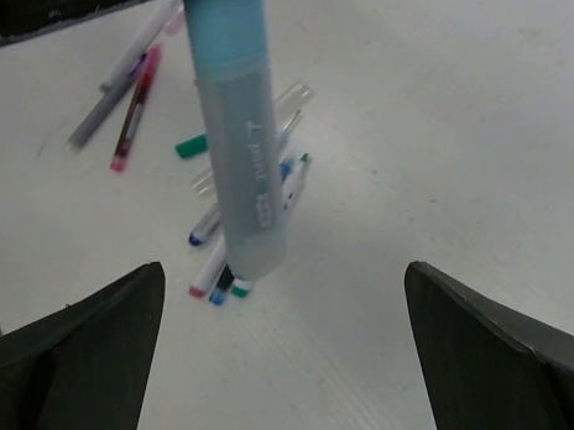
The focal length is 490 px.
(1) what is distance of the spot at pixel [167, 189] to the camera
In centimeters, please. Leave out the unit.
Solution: 38.1
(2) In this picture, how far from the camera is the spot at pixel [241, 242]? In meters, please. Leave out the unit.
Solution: 0.159
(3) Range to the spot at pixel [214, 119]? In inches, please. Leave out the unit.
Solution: 5.4
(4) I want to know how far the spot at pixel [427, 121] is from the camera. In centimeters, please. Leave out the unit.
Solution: 33.1
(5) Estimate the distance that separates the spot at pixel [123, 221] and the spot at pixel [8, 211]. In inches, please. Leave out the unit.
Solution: 4.8
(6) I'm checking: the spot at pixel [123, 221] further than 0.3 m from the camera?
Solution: Yes
